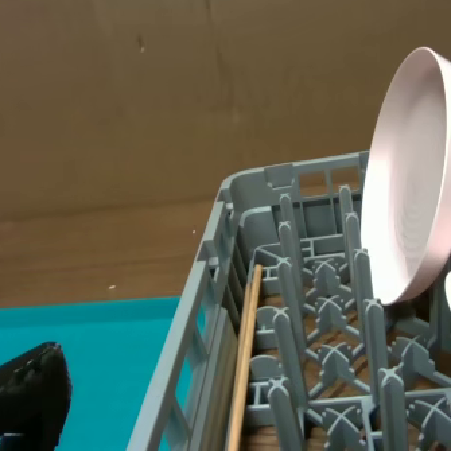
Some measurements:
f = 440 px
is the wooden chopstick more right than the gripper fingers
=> No.
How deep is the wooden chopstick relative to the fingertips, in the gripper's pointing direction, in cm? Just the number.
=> 22.6
